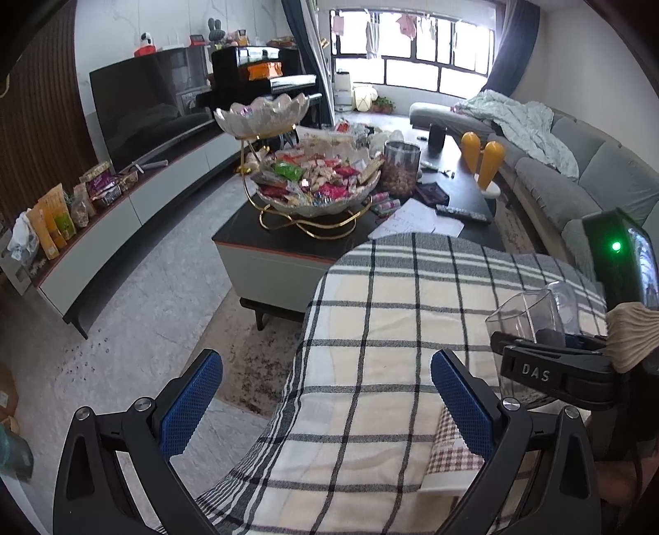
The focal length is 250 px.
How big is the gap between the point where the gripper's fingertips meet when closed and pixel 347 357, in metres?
0.133

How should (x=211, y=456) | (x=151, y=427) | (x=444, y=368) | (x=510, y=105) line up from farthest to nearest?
(x=510, y=105)
(x=211, y=456)
(x=444, y=368)
(x=151, y=427)

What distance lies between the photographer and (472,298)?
11.67 inches

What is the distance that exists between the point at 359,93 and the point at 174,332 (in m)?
4.344

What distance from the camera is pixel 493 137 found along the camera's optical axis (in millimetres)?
1479

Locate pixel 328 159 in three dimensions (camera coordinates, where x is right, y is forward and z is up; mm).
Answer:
(5, 584, 297)

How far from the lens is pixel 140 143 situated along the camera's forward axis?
1130 mm

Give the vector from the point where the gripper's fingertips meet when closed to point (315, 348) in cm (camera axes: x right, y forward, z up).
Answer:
(-1.1, 13.1, -3.9)

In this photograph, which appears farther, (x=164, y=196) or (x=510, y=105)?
(x=510, y=105)

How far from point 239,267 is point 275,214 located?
0.503 feet

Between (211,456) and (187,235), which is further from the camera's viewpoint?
(187,235)

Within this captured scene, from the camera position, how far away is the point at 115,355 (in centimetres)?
74.2

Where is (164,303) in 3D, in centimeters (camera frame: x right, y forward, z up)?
(-69.9, 93.3, -10.6)

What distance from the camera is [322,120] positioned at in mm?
2649

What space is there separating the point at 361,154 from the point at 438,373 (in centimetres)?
57.8

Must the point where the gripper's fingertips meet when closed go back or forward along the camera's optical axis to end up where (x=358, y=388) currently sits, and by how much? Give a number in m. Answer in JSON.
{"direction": "forward", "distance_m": 0.099}

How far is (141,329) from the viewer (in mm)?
837

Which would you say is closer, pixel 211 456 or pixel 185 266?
pixel 211 456

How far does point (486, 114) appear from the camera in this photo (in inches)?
60.73

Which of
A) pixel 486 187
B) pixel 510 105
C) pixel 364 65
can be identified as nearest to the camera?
pixel 486 187

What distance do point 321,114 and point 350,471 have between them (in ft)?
10.588

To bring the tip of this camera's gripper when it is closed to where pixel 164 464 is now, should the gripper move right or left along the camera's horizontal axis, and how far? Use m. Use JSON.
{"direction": "left", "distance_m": 0.040}

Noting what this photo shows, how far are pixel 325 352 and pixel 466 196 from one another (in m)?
0.681

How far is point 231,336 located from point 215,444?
14.84 inches

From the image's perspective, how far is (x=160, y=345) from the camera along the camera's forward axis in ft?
2.591

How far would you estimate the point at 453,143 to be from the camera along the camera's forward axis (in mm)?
1081

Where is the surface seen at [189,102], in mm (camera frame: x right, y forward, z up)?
(-1139, 1495, 1472)
